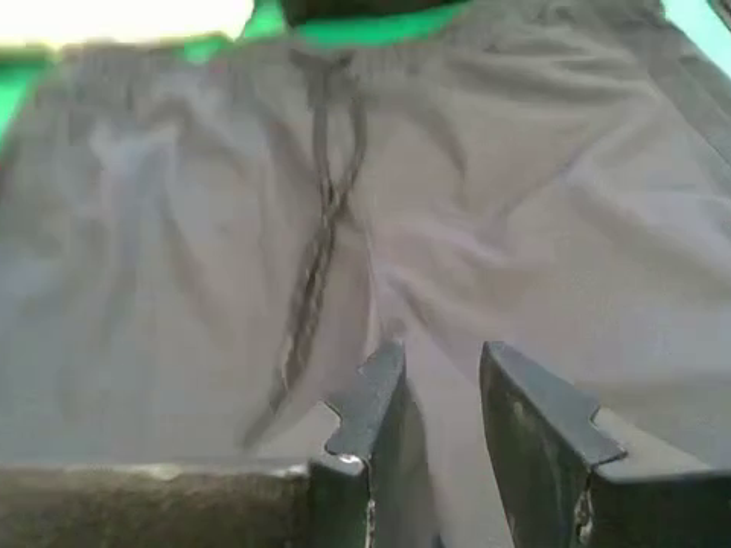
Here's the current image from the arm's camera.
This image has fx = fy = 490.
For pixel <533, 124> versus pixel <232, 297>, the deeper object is pixel <533, 124>.
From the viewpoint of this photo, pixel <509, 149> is 32 centimetres away.
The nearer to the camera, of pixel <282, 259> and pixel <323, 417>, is pixel <323, 417>.
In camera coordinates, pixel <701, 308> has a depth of 24 centimetres.
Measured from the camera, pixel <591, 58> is 36 centimetres away.
